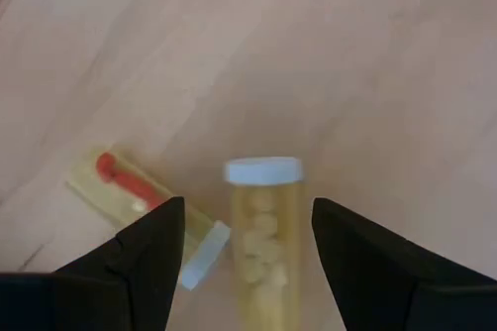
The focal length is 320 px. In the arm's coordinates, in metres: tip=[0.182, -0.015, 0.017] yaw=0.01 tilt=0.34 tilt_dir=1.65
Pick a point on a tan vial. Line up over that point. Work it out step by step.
Tan vial: pixel (265, 241)
Where the gripper would land: (241, 197)
Offset right in the image ≈ 0.011 m
Offset up in the image ≈ -0.020 m
Image right, in the arm's axes = (cos(yaw), sin(yaw)) = (cos(0.01), sin(0.01)) = (1.000, 0.010)
Image up, in the arm's axes = (-sin(yaw), cos(yaw)) = (-0.010, 1.000)
Move = offset right × image right + offset up × image up = 0.011 × (1.000, 0.010) + (-0.020) × (-0.010, 1.000) = (0.011, -0.020) m
New position = tip + move = (0.182, -0.015) + (0.011, -0.020) = (0.193, -0.035) m
Distance to move = √(0.011² + (-0.020)²) = 0.023 m
Lined up to begin with (within 0.02 m)? 0.023 ≥ 0.02, so no
